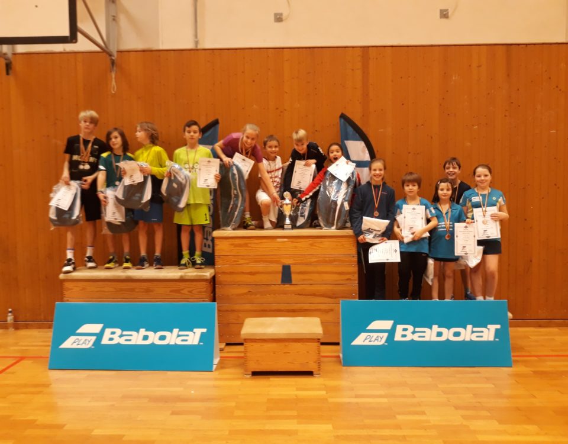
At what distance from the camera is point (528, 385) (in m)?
3.37

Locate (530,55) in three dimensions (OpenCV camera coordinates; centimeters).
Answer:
(236, -159, 489)

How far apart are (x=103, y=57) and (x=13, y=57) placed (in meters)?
0.86

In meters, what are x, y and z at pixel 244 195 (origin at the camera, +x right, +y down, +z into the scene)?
(-0.35, -0.23, 4.55)

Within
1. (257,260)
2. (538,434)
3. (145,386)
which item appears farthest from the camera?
(257,260)

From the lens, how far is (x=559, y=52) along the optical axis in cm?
489

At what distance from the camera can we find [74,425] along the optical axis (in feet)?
9.28

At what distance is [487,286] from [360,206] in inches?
51.3

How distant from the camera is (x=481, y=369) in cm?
369

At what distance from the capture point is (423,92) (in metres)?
4.93

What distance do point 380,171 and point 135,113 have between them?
95.6 inches

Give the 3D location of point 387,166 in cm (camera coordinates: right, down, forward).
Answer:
(101, -54, 497)

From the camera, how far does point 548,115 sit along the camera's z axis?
194 inches

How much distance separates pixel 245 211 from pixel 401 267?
4.90 ft

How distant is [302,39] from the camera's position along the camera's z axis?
5.82 m

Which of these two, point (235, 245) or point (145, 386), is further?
point (235, 245)

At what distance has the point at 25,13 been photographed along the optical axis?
13.4 feet

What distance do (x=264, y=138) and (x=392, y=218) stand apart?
58.5 inches

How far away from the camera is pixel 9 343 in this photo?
4512 mm

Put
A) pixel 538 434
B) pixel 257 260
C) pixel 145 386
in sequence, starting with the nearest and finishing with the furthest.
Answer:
pixel 538 434, pixel 145 386, pixel 257 260

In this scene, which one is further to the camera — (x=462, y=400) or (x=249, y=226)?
(x=249, y=226)

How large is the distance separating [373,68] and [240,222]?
1950 millimetres
